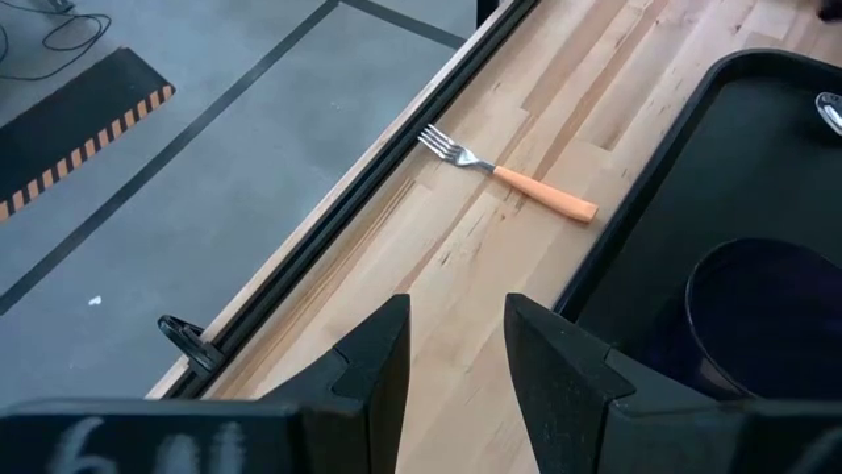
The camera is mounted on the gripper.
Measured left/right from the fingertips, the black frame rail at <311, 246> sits 12.6 cm to the left.
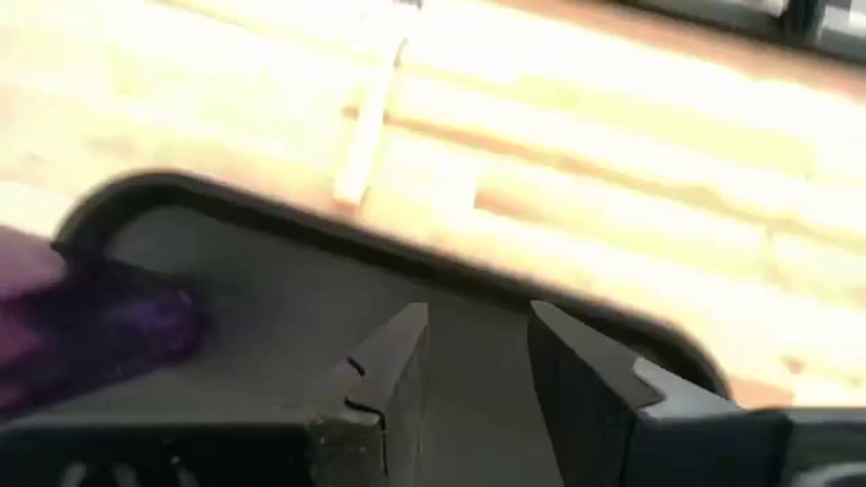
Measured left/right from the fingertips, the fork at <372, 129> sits 6.1 cm to the left.
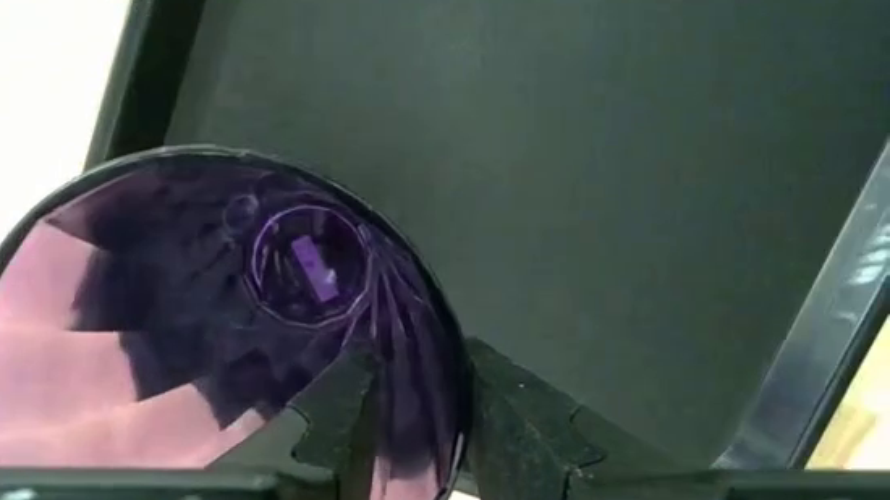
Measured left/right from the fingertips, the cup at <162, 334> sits 6.1 cm to the left.
